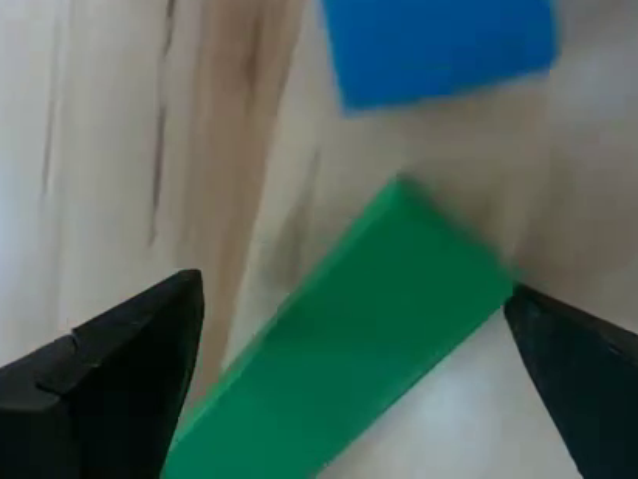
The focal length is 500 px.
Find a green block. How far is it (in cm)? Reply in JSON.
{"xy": [411, 284], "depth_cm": 10.0}
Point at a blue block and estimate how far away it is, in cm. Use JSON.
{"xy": [437, 6], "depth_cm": 6.3}
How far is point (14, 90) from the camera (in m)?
0.112
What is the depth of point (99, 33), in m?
0.104
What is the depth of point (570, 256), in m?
0.100
